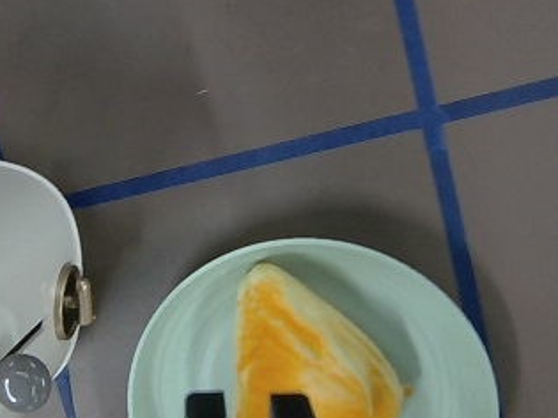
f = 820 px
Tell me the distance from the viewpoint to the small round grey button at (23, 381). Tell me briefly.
The depth of the small round grey button at (23, 381) is 328 mm.
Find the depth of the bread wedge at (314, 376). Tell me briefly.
In camera coordinates, the bread wedge at (314, 376) has a depth of 430 mm.
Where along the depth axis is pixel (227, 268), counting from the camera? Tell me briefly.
The estimated depth of pixel (227, 268) from the camera is 452 mm.
